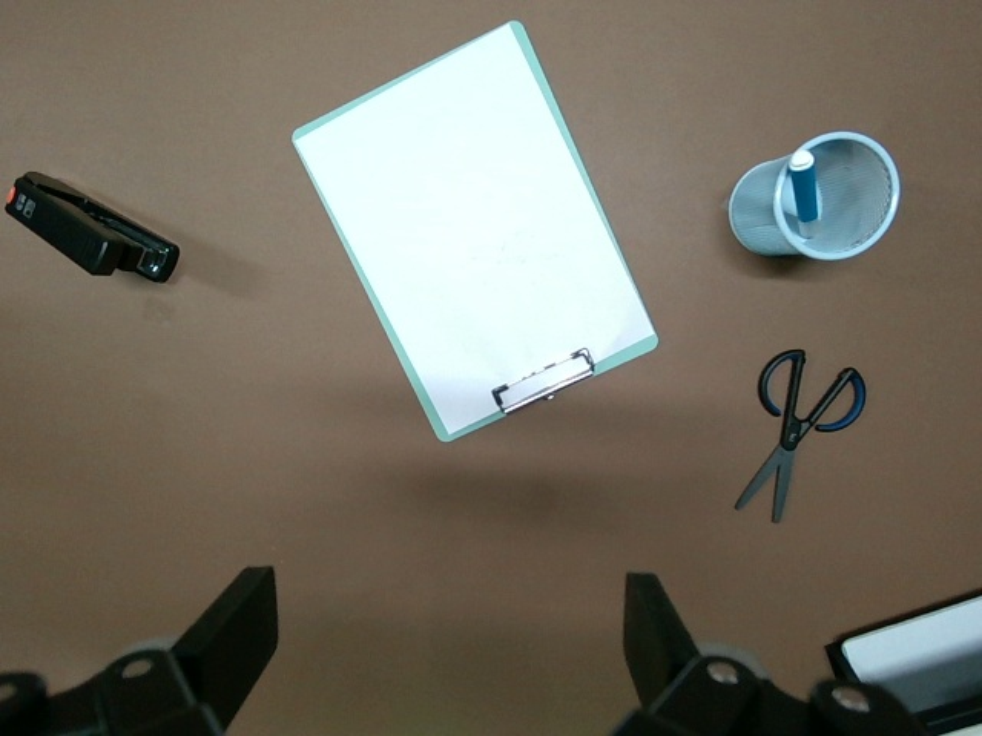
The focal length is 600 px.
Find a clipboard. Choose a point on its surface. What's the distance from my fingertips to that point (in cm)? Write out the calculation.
Where the fingertips would meet: pixel (455, 586), depth ≈ 16.4 cm
Clipboard: pixel (448, 175), depth ≈ 52.2 cm
Forward = object depth - fingertip depth = 52.2 - 16.4 = 35.8 cm
Right of the fingertips ≈ -2.9 cm
Down from the fingertips ≈ -23.2 cm
Straight-line distance = √(forward² + right² + down²) = √(35.8² + (-2.9)² + (-23.2)²) = 42.8 cm
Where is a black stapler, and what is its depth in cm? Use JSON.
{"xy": [103, 241], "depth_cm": 45.0}
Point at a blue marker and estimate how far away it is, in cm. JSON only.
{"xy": [803, 161], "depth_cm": 40.5}
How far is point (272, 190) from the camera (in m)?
0.529
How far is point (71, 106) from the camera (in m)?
0.522
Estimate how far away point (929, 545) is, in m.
0.561
